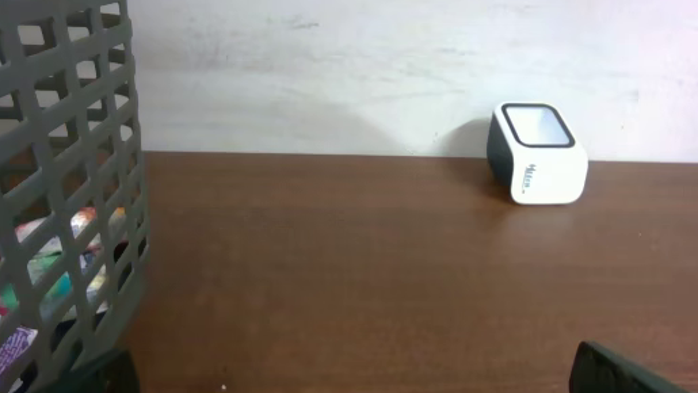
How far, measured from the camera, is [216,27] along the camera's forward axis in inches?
22.10

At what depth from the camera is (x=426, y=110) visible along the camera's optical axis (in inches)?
24.11

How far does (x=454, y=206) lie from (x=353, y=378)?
0.270m

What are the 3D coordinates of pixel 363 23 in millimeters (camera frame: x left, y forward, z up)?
(-19, 562, 217)

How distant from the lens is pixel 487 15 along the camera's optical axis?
1.831 ft

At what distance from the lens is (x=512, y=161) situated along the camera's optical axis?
50.1cm

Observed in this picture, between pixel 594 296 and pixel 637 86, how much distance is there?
1.227 ft

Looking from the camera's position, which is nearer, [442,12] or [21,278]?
[21,278]

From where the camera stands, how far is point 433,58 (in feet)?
1.907

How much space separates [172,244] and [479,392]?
0.997 ft

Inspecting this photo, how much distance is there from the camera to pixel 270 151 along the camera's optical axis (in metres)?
0.638

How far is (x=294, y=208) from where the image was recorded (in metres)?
0.497

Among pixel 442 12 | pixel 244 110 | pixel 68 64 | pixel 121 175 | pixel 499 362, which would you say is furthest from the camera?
pixel 244 110

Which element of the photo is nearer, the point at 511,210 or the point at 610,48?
the point at 511,210

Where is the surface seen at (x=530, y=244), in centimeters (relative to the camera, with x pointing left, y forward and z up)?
(-18.7, 44.6, -5.0)

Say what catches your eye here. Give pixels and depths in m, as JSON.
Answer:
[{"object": "basket wall", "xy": [39, 226], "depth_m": 0.191}]

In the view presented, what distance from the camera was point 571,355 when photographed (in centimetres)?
31.8

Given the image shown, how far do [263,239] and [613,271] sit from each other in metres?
0.340
